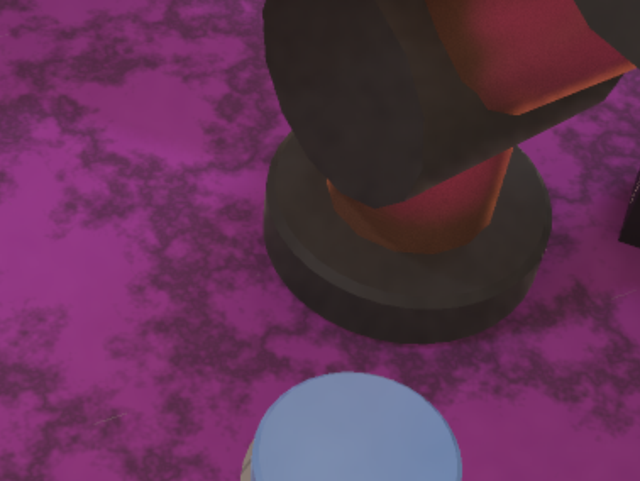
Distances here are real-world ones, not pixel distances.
distance pixel 263,463 to pixel 254,7 = 40.0 centimeters
pixel 171,231 distance from viewpoint = 61.4 centimeters
more distant: pixel 579,85 or pixel 278,309 = pixel 278,309
camera range to pixel 254,7 = 73.3 centimeters
depth reading for pixel 209,298 = 58.8 centimeters
pixel 263,463 z distance from camera = 39.2 centimeters
